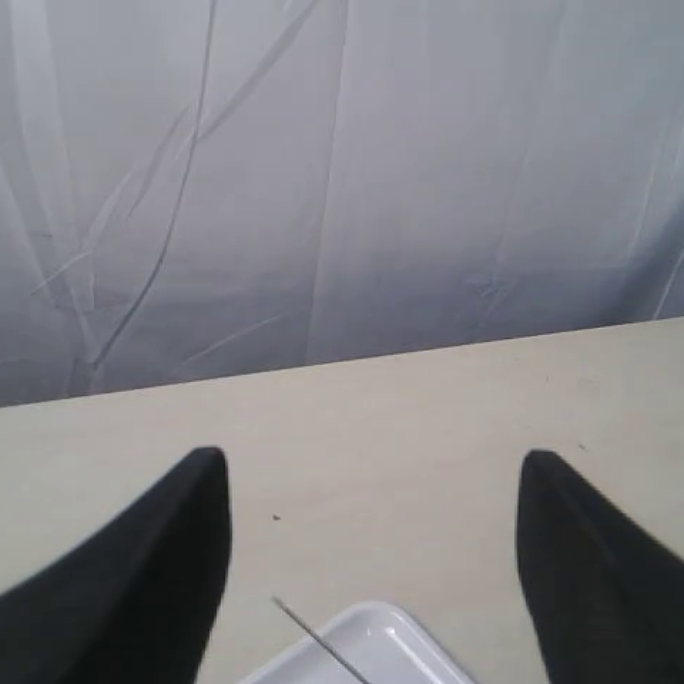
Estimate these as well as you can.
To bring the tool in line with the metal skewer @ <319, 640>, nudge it left.
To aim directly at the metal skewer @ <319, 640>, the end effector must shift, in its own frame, down.
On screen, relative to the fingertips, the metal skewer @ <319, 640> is lower.
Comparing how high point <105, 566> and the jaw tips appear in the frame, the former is lower.
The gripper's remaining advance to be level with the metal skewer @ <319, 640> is 25 centimeters.
